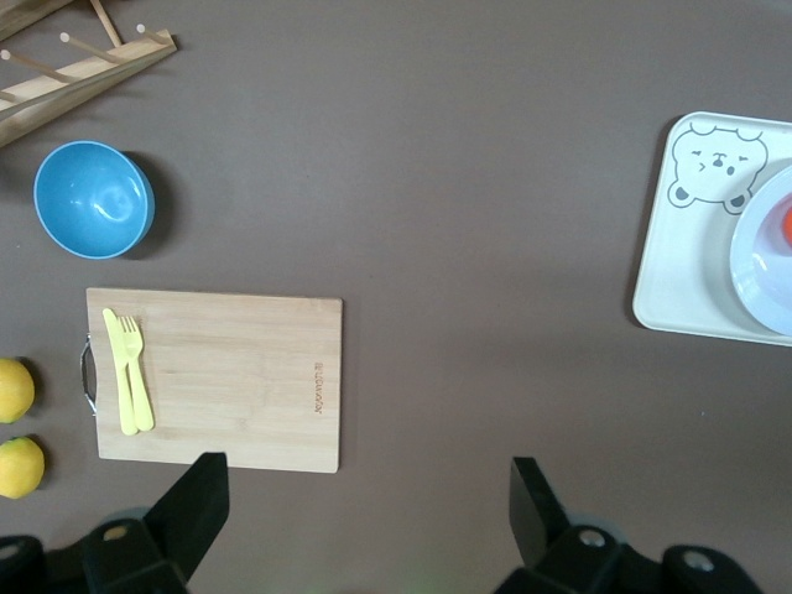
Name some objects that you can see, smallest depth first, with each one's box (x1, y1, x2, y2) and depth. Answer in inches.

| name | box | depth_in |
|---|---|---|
| wooden dish rack | [0, 0, 177, 147] | 21.7 |
| white tray | [634, 113, 792, 345] | 22.9 |
| blue bowl | [33, 141, 155, 259] | 23.1 |
| white plate | [730, 167, 792, 335] | 23.5 |
| yellow lemon | [0, 359, 35, 423] | 24.1 |
| yellow fork | [118, 316, 155, 431] | 24.4 |
| wooden cutting board | [87, 288, 343, 473] | 24.8 |
| yellow knife | [103, 308, 139, 436] | 25.2 |

